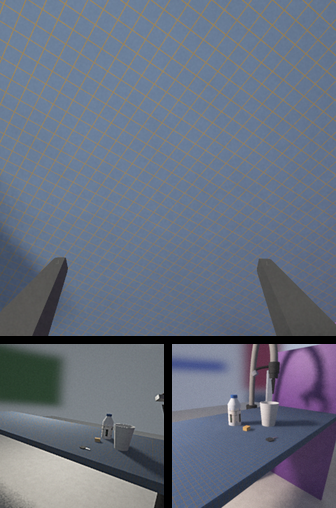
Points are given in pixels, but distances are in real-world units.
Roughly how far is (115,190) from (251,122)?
12.6 cm

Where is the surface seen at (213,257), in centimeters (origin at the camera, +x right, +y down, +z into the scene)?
(4.6, 9.1, 32.0)

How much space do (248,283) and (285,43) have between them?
243 mm

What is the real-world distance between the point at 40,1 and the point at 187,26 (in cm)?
9.6

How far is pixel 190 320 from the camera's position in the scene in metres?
0.371

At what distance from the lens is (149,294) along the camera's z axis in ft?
1.132

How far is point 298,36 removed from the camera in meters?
0.217

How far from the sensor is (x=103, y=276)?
1.071ft

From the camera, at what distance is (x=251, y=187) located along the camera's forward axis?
0.915ft

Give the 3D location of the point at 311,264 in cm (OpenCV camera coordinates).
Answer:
(14.9, 10.0, 33.2)

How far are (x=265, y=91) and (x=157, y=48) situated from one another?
8.6cm

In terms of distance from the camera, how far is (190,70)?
8.84 inches

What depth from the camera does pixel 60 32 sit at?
20.6 centimetres

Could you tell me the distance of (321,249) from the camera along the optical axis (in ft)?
1.055

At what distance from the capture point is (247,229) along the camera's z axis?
0.994ft

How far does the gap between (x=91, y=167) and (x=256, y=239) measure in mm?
174

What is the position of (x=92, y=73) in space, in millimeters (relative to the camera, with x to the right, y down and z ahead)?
(-54, -68, 221)
